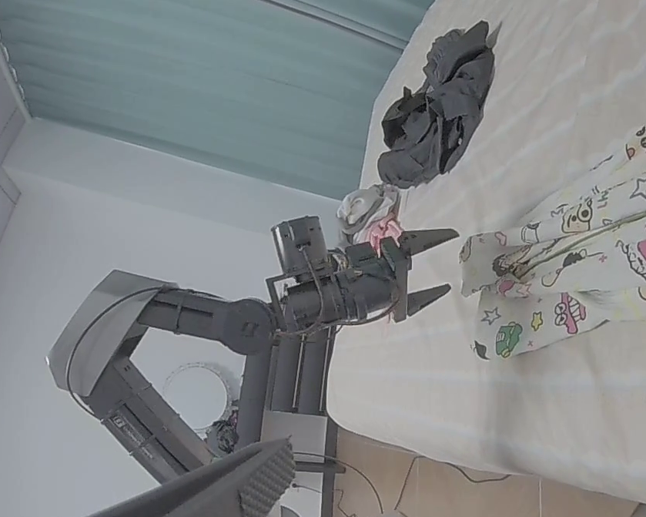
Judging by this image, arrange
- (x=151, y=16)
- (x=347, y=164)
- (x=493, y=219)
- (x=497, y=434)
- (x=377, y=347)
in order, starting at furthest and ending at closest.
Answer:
(x=347, y=164) > (x=151, y=16) > (x=377, y=347) > (x=493, y=219) > (x=497, y=434)

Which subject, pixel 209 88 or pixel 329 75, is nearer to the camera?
pixel 329 75

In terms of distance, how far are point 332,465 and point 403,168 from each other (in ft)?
8.412

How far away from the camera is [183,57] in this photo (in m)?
2.150

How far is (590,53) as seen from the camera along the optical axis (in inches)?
14.25

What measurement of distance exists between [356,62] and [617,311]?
1.973 meters

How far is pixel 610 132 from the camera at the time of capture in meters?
0.320

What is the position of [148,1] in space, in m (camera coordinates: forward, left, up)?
(1.839, 0.963, 1.238)

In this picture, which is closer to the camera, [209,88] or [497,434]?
[497,434]

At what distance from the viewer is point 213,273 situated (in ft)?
9.794

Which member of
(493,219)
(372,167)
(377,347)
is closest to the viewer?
(493,219)

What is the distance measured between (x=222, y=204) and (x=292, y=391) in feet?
4.700

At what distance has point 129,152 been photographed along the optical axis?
304.9 cm

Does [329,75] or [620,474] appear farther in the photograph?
[329,75]

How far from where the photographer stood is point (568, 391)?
32.0cm

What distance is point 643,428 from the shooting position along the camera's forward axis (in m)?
0.228

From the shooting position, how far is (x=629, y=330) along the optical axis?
10.21 inches

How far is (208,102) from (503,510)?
8.489 feet

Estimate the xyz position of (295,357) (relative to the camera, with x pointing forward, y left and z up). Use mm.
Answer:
(2820, 207, -676)

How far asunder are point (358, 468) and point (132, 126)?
278.0cm

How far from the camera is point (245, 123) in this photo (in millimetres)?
2581

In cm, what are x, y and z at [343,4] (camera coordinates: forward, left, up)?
(165.1, -2.4, 114.1)

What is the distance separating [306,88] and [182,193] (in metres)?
1.358
